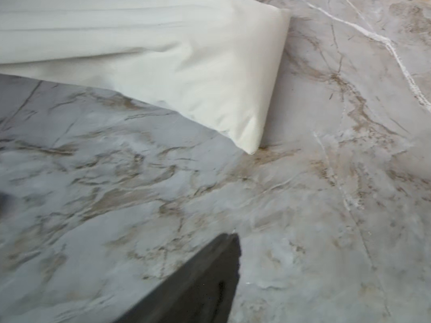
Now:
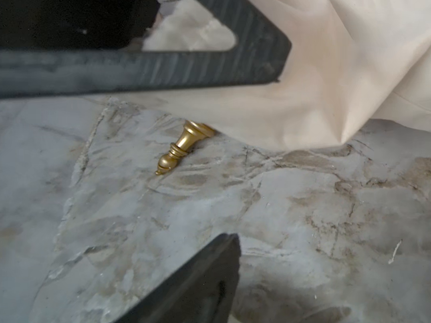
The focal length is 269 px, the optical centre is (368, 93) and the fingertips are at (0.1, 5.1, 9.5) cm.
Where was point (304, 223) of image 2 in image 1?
[127, 259]
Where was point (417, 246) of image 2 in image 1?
[250, 227]
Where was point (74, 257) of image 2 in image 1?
out of view
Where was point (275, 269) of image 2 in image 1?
[95, 319]
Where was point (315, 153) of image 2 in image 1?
[132, 189]
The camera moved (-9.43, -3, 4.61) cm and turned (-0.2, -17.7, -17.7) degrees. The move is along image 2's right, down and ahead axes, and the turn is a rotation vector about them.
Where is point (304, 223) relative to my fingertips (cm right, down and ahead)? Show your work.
Same point in image 1: (127, 259)
Lens distortion: small
Without the rotation = (127, 259) rotated by (0.2, 17.7, 17.7) degrees = (218, 171)
Disparity in x = 218 - 304 = -86 px
Pixels from centre = 218 - 368 = -150 px
Depth = (focal length * move right - pixels from centre * move ahead) / disparity = (269 * (-9.43) - (-150) * 4.61) / (-86) = (-2536.67 - (-691.5)) / (-86) = -1845.17 / (-86) = 21.5 cm
Right of the camera: about -5.1 cm
Down from the camera: about 9.7 cm
From the fingertips = (right, down, depth) - fingertips = (-5.1, 9.7, 21.5) - (0.1, 5.1, 9.5) = (-5.2, 4.6, 12.0) cm
Between the fingers? no
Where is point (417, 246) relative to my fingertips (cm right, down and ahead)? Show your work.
Same point in image 1: (250, 227)
Lens distortion: small
Without the rotation = (250, 227) rotated by (0.2, 17.7, 17.7) degrees = (308, 187)
Disparity in x = 308 - 417 = -109 px
Pixels from centre = 308 - 368 = -60 px
Depth = (focal length * move right - pixels from centre * move ahead) / disparity = (269 * (-9.43) - (-60) * 4.61) / (-109) = (-2536.67 - (-276.6)) / (-109) = -2260.07 / (-109) = 20.7 cm
Right of the camera: about 3.8 cm
Down from the camera: about 11.0 cm
From the fingertips = (right, down, depth) - fingertips = (3.8, 11.0, 20.7) - (0.1, 5.1, 9.5) = (3.7, 5.9, 11.2) cm
Between the fingers? no
